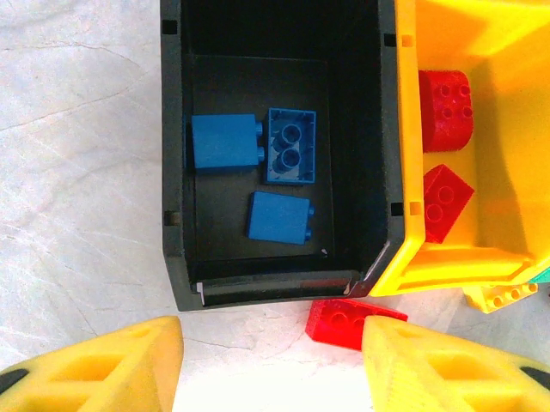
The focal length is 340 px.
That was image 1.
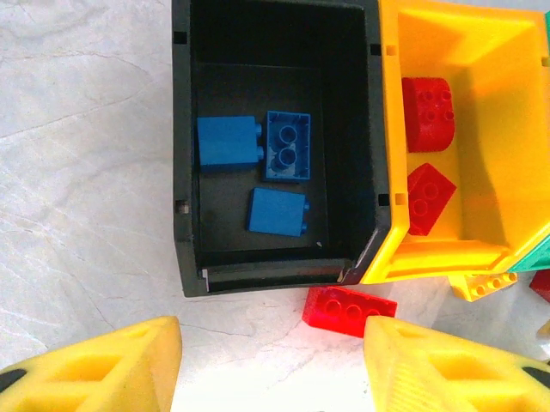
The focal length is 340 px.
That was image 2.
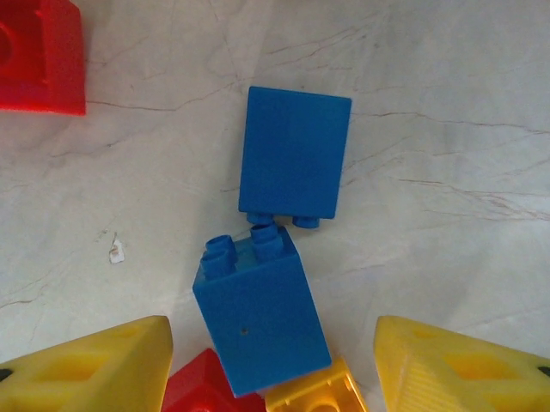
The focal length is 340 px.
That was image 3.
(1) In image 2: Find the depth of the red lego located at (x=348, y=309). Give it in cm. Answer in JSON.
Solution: {"value_cm": 24.5}
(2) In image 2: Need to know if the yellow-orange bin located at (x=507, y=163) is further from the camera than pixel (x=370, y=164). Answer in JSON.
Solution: {"value": true}
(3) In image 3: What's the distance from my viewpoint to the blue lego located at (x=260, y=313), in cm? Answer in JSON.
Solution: {"value_cm": 9.7}
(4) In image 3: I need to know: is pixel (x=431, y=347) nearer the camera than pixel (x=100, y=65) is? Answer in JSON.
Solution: {"value": true}
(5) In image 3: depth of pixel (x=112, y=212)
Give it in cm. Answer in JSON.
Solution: {"value_cm": 11.8}
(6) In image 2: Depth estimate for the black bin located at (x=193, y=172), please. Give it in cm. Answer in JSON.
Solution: {"value_cm": 19.0}
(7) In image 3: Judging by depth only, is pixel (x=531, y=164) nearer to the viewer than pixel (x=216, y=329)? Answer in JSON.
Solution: {"value": false}
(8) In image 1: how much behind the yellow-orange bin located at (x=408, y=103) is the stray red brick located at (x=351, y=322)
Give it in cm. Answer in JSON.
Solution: {"value_cm": 5.1}
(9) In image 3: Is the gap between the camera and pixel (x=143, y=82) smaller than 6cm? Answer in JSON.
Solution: {"value": false}
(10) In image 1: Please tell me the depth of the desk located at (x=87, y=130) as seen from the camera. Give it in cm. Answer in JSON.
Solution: {"value_cm": 22.2}
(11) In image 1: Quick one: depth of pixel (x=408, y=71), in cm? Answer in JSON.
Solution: {"value_cm": 17.7}
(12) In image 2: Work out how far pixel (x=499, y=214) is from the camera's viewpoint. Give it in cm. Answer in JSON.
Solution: {"value_cm": 25.1}
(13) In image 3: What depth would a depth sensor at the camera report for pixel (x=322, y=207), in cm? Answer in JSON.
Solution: {"value_cm": 10.8}
